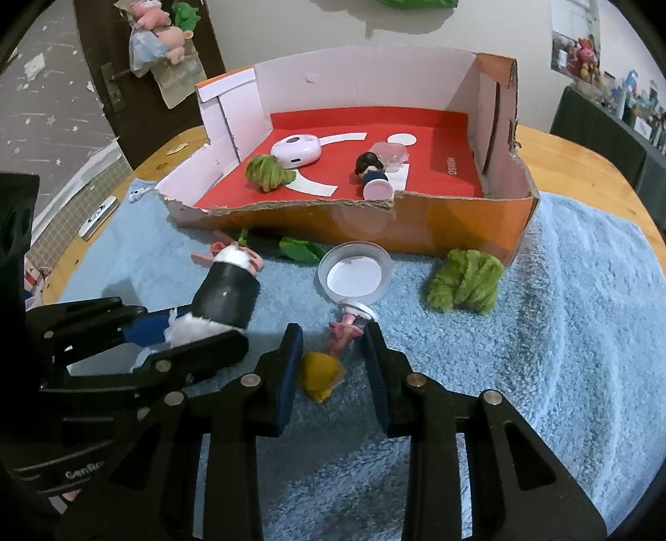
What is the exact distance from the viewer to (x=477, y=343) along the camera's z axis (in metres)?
0.111

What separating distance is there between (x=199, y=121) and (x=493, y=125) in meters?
1.483

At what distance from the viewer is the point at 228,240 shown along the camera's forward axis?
17.7 centimetres

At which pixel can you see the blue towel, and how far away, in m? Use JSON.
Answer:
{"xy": [541, 333], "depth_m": 0.095}

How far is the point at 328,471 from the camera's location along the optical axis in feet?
0.278

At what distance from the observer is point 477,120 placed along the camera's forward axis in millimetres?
220

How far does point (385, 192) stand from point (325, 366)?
0.123 m

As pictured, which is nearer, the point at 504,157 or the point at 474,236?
the point at 474,236

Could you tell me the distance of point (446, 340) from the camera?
4.56 inches

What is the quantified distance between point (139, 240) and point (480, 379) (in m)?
0.317

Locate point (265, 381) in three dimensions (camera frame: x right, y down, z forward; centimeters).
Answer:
(-2.2, 3.9, 7.8)

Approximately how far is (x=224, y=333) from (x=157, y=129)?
1.321 m

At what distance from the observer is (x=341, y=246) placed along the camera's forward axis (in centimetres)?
15.3

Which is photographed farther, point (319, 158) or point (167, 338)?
point (319, 158)

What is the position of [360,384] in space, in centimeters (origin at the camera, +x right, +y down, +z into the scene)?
(1.4, 5.5, 11.1)

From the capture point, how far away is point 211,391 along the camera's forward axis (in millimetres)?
118

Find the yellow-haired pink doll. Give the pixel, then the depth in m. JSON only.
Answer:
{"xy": [321, 375], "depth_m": 0.109}

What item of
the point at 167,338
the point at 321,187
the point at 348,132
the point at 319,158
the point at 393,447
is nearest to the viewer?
the point at 393,447

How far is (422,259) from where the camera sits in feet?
0.489
